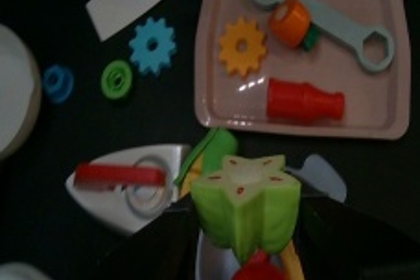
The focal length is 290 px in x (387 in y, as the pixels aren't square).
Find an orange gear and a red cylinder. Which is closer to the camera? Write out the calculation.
Orange gear: pixel (242, 45), depth ~ 31.5 cm
Red cylinder: pixel (306, 100), depth ~ 27.5 cm
Comparison: 27.5 < 31.5
Closer: red cylinder
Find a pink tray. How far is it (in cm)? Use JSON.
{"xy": [378, 106], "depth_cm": 29.5}
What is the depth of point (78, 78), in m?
0.331
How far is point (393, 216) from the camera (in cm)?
27.3
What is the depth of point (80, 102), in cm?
32.5
